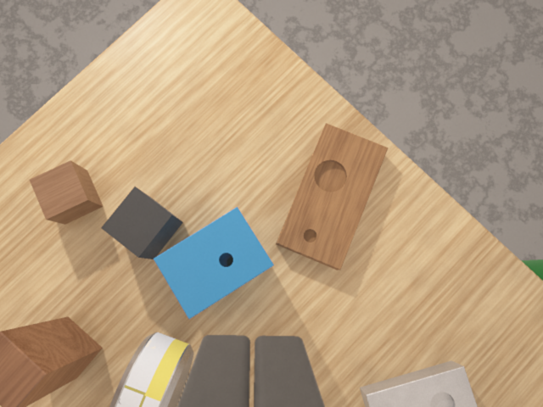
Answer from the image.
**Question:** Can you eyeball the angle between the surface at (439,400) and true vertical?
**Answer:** 90°.

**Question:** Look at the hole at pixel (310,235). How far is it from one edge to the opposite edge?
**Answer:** 0.4 inches.

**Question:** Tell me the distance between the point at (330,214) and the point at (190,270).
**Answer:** 5.0 inches.

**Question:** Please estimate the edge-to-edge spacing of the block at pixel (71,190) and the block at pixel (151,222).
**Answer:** 1.1 inches.

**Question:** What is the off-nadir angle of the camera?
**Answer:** 9°.

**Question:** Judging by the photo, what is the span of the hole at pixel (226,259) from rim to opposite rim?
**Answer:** 0.4 inches.

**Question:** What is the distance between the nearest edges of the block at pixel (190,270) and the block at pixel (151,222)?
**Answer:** 0.5 inches.

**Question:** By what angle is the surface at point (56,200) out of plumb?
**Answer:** 90°.

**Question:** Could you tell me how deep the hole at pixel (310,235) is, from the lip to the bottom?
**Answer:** 0.2 inches.

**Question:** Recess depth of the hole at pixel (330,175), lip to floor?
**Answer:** 0.2 inches.

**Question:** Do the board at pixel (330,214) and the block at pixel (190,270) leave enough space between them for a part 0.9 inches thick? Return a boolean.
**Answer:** False

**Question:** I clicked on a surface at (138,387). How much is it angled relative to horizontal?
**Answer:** 22°.

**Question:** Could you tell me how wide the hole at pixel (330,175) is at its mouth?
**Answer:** 1.1 inches.

